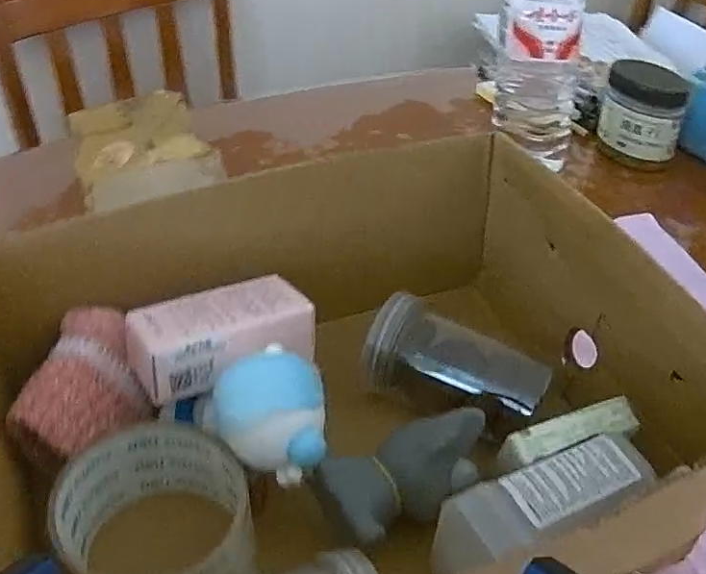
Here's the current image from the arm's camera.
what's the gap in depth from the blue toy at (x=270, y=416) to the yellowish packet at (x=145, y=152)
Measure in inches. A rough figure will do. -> about 8 inches
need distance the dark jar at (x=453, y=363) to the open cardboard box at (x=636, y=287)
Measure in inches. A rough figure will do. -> about 4 inches
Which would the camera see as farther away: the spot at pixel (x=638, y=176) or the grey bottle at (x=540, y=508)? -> the spot at pixel (x=638, y=176)
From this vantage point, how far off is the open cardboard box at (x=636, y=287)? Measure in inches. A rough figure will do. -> about 12 inches
